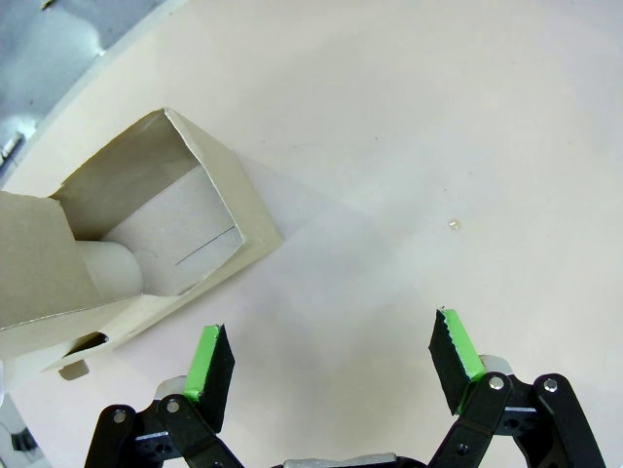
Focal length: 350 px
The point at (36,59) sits one thousand four hundred ninety-one millimetres from the camera.
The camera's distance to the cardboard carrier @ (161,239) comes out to two hundred fifty-nine millimetres.
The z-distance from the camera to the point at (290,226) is two hundred forty-six millimetres.
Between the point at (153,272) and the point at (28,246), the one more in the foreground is the point at (28,246).
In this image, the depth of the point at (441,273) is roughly two hundred twenty-nine millimetres.
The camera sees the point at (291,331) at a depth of two hundred forty-two millimetres.
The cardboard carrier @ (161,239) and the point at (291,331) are one hundred twenty-three millimetres apart.
